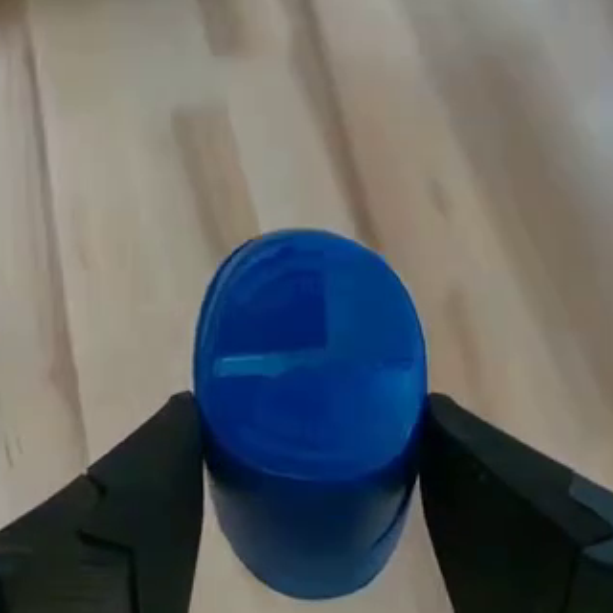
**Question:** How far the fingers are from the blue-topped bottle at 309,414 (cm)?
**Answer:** about 2.1 cm

